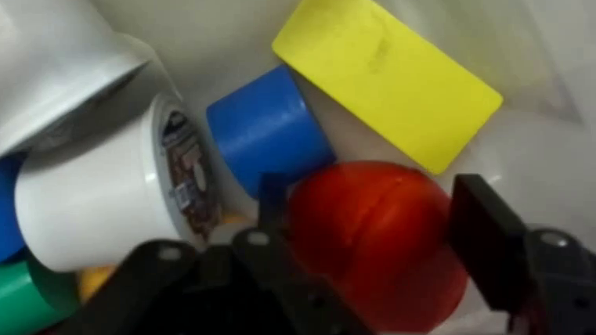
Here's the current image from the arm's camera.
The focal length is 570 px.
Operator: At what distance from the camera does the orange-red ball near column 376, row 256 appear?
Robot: 160 millimetres
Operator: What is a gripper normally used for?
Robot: A gripper is normally used for grasping and moving objects.
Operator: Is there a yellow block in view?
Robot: Yes, there is a yellow rectangular block.
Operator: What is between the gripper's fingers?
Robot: A shiny red rounded object
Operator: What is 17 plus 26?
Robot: 17 plus 26 is 43.
